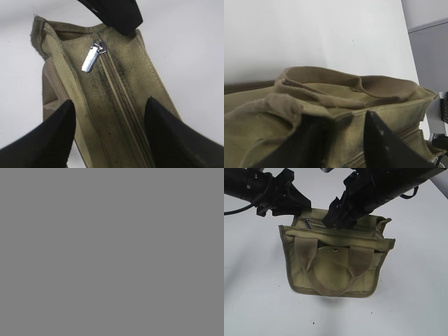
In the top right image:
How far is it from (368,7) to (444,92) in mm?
964

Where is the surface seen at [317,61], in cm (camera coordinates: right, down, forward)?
(-3.4, -4.3, 37.9)

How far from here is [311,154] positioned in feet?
0.280

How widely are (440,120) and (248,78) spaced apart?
123.3 centimetres

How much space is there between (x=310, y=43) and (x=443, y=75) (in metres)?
1.006

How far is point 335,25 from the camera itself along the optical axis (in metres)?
0.422

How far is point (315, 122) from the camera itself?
0.101 meters

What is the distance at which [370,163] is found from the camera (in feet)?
0.344

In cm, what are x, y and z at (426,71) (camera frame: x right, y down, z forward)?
(52.9, -7.3, 119.2)

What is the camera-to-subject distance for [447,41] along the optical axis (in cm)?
108.5

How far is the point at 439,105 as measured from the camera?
122.7cm

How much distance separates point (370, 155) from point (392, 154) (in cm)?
2.9

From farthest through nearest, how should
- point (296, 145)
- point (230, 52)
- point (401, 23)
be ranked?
point (401, 23) > point (230, 52) > point (296, 145)

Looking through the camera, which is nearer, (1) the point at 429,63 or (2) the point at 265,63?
(2) the point at 265,63

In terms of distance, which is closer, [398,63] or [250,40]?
[250,40]

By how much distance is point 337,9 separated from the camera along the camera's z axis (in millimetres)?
431

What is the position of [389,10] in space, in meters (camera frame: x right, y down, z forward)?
(0.155, -0.217, 0.587)

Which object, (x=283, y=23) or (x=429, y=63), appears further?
(x=429, y=63)

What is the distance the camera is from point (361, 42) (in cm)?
47.9

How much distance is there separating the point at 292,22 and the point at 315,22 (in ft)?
0.170

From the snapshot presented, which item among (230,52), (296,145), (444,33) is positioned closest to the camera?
(296,145)

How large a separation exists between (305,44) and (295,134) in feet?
0.950

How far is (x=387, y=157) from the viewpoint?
75 mm
